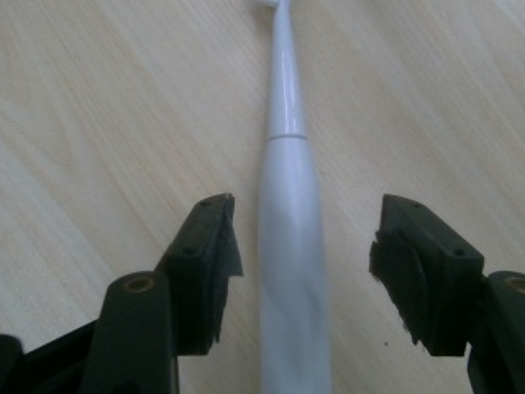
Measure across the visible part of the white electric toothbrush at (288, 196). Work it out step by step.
Actual size ≈ 2.2 cm
Opposite edges: (260, 197), (319, 196)
Size in the image = √((319 − 260)² + (197 − 196)²) = 59 px
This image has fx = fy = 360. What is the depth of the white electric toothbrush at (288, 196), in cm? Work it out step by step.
Depth = focal length × actual size ÷ size in the image = 360 × 2.2 ÷ 59 = 13.4 cm
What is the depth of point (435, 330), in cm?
7.3
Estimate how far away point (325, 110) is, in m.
0.157
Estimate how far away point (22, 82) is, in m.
0.147
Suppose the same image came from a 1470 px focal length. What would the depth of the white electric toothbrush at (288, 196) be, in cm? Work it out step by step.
Depth = focal length × actual size ÷ size in the image = 1470 × 2.2 ÷ 59 = 54.8 cm
